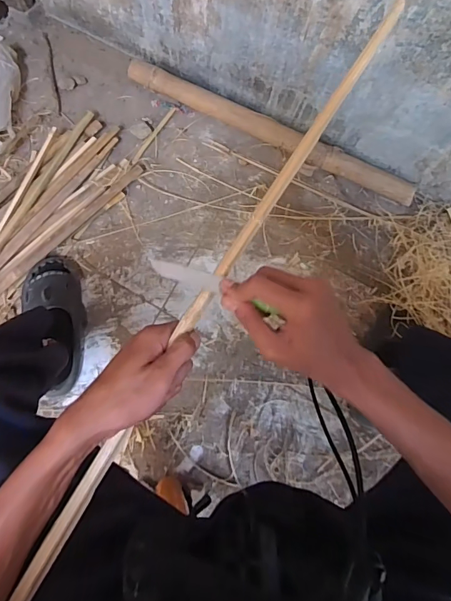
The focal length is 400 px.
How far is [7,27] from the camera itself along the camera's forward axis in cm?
106.2

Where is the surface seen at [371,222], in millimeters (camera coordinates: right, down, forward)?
(376, -221, 1049)

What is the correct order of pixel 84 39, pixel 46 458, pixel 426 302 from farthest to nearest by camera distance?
pixel 84 39 > pixel 426 302 > pixel 46 458

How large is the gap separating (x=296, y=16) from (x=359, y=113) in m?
0.296

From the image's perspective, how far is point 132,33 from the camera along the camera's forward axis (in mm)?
981

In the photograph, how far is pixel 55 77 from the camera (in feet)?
3.434

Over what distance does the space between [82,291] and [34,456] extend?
64.6 centimetres

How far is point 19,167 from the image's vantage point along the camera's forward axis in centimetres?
100.7

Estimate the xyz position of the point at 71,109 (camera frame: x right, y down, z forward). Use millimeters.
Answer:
(-456, -565, 1042)

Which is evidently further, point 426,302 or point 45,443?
point 426,302

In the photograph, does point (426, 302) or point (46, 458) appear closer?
point (46, 458)

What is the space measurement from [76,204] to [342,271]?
697 millimetres

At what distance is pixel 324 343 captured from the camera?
1.318ft

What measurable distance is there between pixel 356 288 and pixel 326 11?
64.3cm

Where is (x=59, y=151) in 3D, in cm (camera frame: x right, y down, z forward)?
(-44.4, -40.2, 96.8)

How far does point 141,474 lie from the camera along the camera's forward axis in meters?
0.964

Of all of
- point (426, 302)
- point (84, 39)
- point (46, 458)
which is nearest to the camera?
point (46, 458)

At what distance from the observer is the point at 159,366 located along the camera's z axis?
396mm

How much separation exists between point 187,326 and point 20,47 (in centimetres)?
119.3

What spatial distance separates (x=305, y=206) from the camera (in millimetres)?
1061

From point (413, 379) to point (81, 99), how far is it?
1070 millimetres

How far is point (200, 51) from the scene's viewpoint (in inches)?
36.59
